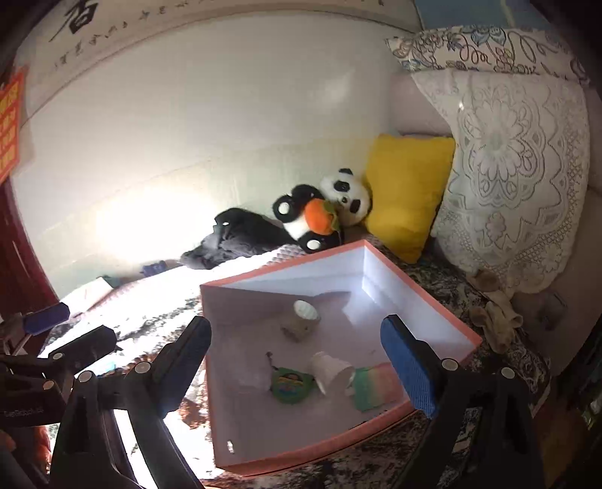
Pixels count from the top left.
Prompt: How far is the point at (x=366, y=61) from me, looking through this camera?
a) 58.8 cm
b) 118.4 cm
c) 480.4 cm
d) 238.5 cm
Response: a

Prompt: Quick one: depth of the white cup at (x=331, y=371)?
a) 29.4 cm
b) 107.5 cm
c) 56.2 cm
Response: a

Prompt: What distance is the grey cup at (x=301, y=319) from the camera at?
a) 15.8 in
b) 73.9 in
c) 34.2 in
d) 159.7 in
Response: a

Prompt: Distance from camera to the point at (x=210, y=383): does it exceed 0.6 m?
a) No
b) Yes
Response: a

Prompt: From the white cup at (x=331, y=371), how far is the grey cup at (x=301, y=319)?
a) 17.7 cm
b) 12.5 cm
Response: b

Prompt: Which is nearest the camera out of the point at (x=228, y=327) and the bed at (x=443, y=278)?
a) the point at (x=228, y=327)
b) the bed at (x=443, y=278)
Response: a

